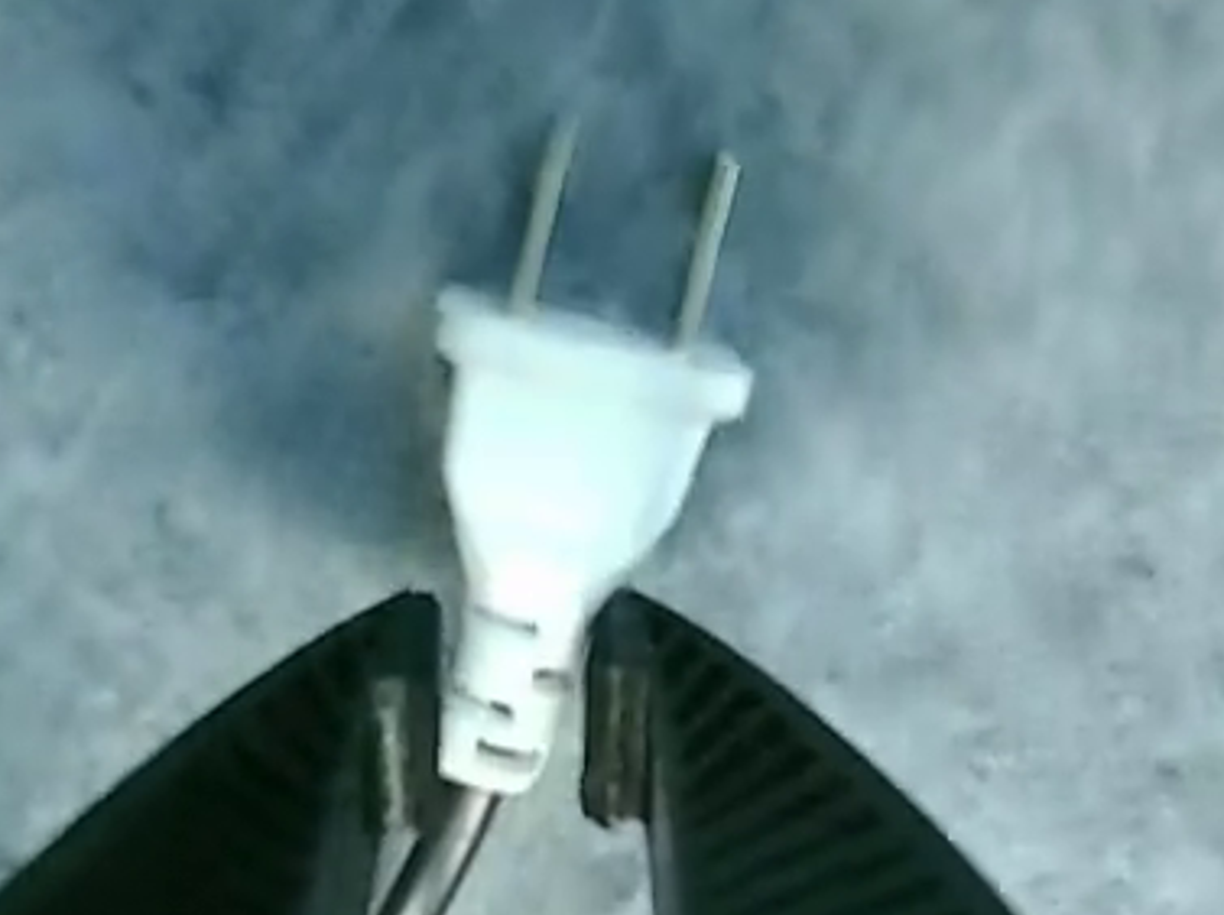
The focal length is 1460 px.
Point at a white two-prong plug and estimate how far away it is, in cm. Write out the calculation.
Position in the image: (582, 446)
Endpoints: (443, 459), (699, 459)
Apparent size = 699 - 443 = 256 px
Real size: about 2.3 cm
Distance = focal length * real size / apparent size = 1460 * 2.3 / 256 = 13.1 cm
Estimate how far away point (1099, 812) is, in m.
0.154
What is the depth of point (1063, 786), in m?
0.153
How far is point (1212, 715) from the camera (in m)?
0.151
